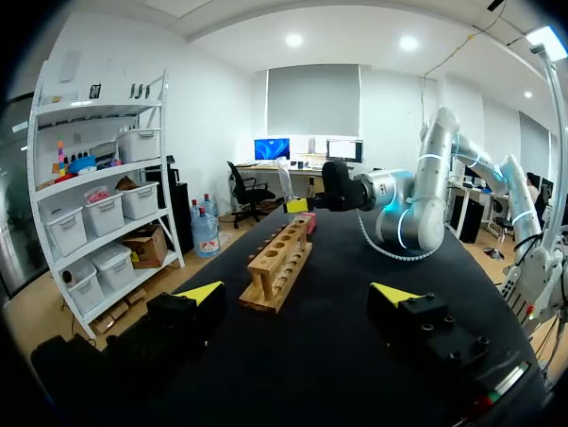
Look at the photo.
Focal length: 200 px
Please determine whether point (354, 147) is closer to the camera than point (313, 260).
Answer:
no
camera to point (325, 59) distance pls
A rough figure will do.
Answer:
approximately 2.3m
Please report the distance between the lens and point (375, 159). A rough figure will do.
Answer:
approximately 2.7m
